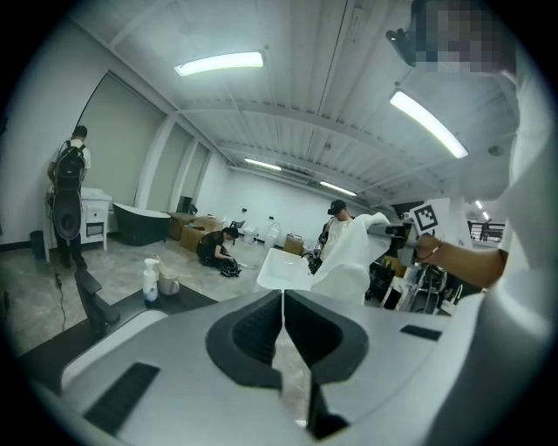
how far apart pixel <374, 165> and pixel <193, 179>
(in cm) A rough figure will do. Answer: 502 centimetres
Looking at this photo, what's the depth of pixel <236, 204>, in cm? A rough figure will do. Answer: 466 centimetres
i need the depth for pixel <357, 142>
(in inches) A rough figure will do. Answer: 72 inches
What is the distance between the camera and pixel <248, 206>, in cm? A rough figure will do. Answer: 466 centimetres
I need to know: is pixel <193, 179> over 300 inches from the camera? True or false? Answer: false
